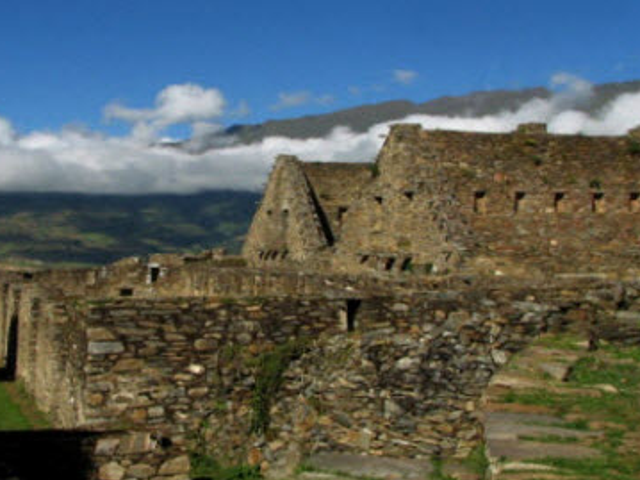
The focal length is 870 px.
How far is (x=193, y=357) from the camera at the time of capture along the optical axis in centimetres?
1023

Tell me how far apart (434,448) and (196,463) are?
277cm

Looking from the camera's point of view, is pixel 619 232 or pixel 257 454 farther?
pixel 619 232

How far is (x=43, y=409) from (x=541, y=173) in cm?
1255

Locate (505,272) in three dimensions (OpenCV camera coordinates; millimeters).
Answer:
(3925, 685, 19072)

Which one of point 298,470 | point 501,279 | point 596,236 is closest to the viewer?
point 298,470

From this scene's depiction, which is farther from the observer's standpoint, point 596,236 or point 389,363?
point 596,236

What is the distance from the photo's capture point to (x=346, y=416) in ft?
31.8

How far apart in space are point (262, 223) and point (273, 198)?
57.5 inches

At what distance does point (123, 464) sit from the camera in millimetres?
7965

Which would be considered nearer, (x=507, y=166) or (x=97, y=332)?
(x=97, y=332)

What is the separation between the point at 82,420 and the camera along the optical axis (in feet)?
32.4

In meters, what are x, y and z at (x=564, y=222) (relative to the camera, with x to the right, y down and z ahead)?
(5.56, -0.41, 20.64)

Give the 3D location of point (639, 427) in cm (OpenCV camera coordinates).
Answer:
(250, 147, 715)

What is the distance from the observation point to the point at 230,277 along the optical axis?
21.3m

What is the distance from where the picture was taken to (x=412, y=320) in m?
10.8

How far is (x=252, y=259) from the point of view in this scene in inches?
1326

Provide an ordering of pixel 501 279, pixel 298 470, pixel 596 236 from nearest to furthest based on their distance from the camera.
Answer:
pixel 298 470 → pixel 501 279 → pixel 596 236

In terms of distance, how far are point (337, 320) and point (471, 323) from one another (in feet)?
5.41

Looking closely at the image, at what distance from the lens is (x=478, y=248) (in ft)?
64.4

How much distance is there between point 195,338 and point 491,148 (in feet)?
42.8

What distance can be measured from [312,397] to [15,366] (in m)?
14.5

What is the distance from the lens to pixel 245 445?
10.3 metres
